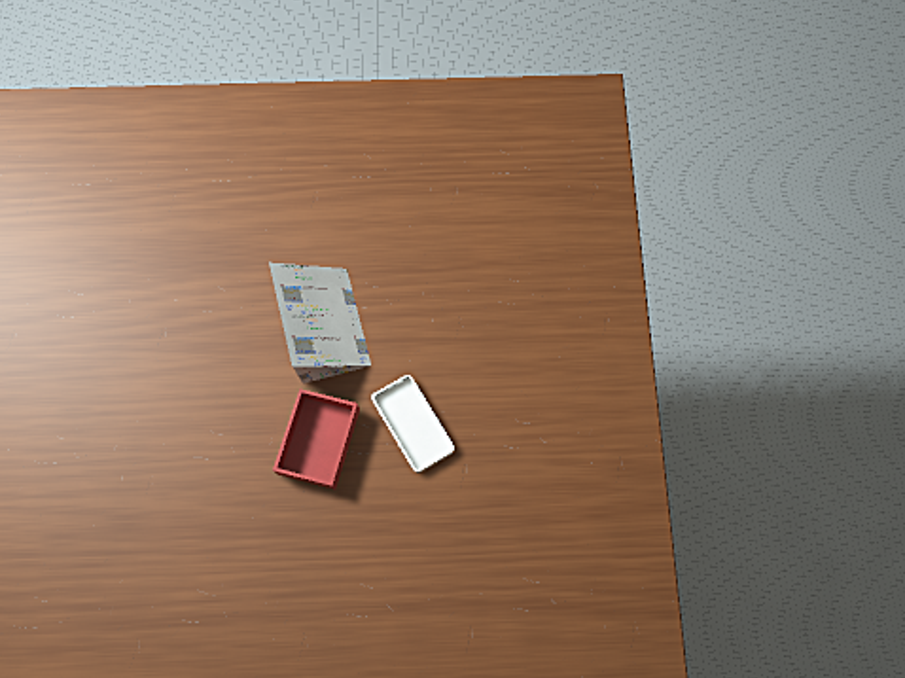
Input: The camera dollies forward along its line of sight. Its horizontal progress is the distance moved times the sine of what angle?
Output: About 19 deg.
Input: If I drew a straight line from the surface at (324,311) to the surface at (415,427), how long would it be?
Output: About 6 in.
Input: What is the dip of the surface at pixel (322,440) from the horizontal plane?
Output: About 0 deg.
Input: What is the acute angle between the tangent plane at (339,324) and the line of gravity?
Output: About 50 deg.
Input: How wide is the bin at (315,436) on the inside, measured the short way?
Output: About 2 in.
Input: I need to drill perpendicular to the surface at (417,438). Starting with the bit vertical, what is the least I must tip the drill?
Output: About 0 deg.
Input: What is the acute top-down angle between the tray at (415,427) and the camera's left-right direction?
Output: About 59 deg.
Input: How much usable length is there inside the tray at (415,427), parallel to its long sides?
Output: About 3 in.
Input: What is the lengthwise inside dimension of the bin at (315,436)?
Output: About 3 in.
